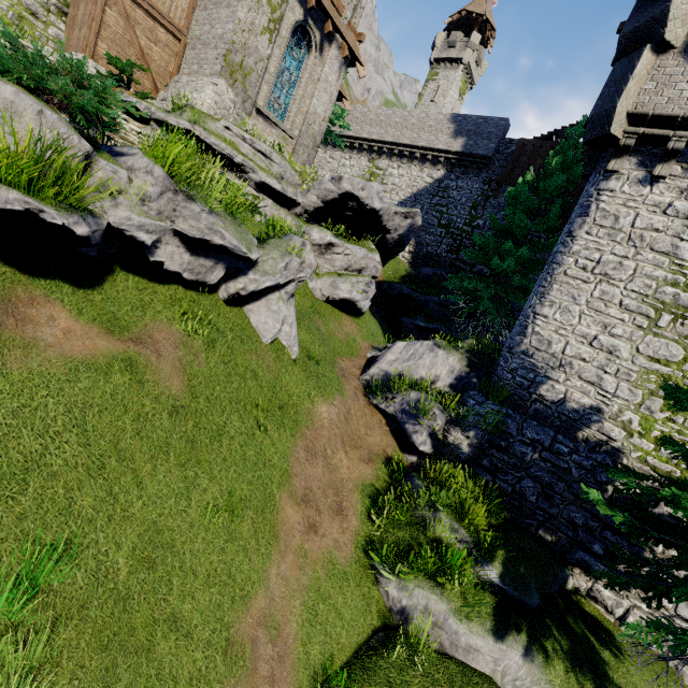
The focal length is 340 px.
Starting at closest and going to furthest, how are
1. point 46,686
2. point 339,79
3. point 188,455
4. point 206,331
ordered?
point 46,686 < point 188,455 < point 206,331 < point 339,79

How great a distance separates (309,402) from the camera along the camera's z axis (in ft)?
29.6

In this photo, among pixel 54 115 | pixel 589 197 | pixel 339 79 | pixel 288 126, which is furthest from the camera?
pixel 339 79

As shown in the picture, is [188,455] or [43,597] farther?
[188,455]

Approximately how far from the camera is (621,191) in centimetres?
904

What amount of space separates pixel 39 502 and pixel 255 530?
10.3ft

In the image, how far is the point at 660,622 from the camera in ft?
16.4

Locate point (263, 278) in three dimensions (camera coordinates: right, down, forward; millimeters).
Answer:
(-1897, -1541, 8148)

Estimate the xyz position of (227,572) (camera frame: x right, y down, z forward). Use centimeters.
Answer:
(-180, 353, 532)

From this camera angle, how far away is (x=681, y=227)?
330 inches

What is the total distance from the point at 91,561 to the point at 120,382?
7.82 ft

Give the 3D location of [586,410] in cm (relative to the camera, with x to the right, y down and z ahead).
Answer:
(646, 176, 916)

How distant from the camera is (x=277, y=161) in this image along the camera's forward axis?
1410cm

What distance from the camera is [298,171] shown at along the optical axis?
17250 millimetres

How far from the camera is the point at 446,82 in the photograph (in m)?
49.3

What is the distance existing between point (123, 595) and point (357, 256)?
43.6 ft

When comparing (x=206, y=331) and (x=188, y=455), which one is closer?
(x=188, y=455)

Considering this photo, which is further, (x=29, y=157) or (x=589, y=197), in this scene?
(x=589, y=197)

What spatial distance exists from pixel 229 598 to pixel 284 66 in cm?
1894

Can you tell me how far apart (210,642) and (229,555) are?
3.43 feet

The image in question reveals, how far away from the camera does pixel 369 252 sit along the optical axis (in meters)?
15.6

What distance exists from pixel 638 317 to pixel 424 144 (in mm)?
22155

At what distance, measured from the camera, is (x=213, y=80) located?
13.0 metres
